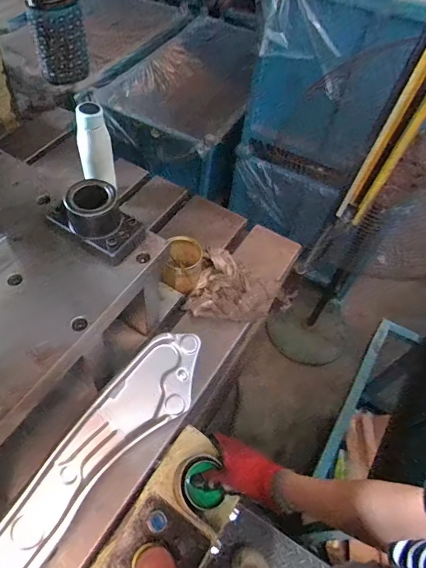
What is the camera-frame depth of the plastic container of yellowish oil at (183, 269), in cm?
77.0
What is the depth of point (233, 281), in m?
0.763
